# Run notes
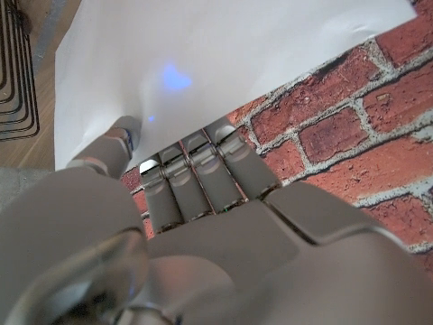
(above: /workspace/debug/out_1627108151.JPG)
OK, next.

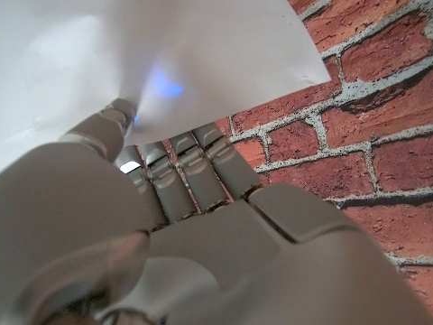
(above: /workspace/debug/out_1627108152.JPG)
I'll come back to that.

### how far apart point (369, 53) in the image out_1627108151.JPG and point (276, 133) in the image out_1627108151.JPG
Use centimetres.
16.0

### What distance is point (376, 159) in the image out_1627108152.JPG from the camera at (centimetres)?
29.8

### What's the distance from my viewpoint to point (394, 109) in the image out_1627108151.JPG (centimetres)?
32.7

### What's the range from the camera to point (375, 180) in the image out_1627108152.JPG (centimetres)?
29.8

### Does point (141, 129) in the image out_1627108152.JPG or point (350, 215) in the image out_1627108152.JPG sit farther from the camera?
point (350, 215) in the image out_1627108152.JPG

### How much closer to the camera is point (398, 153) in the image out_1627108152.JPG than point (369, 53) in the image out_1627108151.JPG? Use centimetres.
5.4

